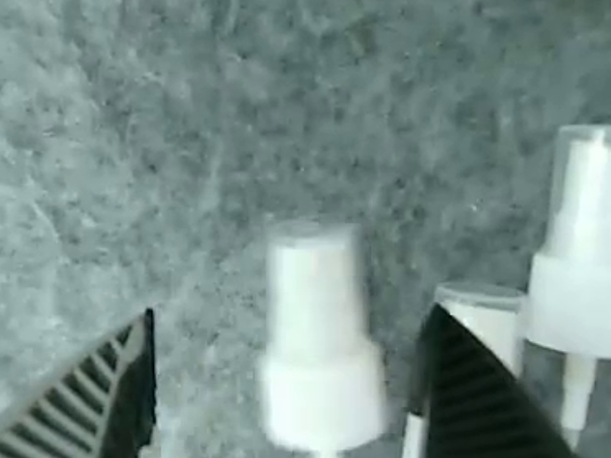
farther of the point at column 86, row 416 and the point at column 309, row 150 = the point at column 309, row 150
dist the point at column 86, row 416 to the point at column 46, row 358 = 6.2 centimeters
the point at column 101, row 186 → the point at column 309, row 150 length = 4.5 centimeters
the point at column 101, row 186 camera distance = 15.4 centimeters
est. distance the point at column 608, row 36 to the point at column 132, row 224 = 10.4 centimeters
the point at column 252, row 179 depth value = 15.7 centimeters
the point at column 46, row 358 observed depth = 16.0 centimeters
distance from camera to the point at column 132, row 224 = 15.6 centimeters
